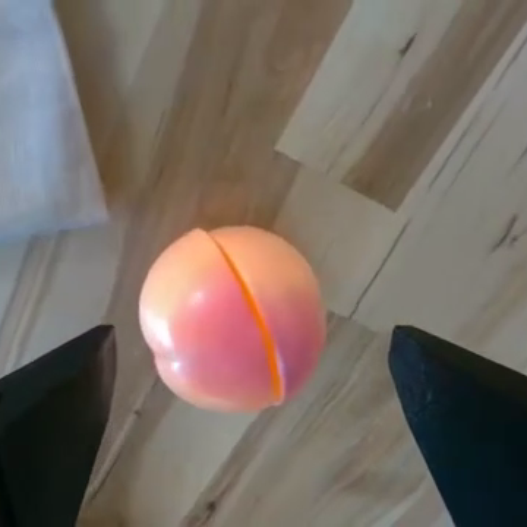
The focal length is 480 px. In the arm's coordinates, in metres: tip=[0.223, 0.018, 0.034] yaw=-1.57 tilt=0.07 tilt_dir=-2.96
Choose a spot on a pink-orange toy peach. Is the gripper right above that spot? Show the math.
Pink-orange toy peach: pixel (233, 316)
Where the gripper would land: (260, 322)
Gap right in the image ≈ -0.007 m
Gap up in the image ≈ 0.001 m
Image right, in the arm's axes = (cos(yaw), sin(yaw)) = (cos(-1.57), sin(-1.57)) = (0.001, -1.000)
Image up, in the arm's axes = (-sin(yaw), cos(yaw)) = (1.000, 0.001)
Move = gap right × image right + gap up × image up = -0.007 × (0.001, -1.000) + 0.001 × (1.000, 0.001) = (0.001, 0.007) m
Goal = tip + move = (0.223, 0.018) + (0.001, 0.007) = (0.224, 0.025) m
Distance to move = √(0.001² + 0.007²) = 0.007 m
Lined up (within 0.02 m)? 0.007 < 0.02, so yes
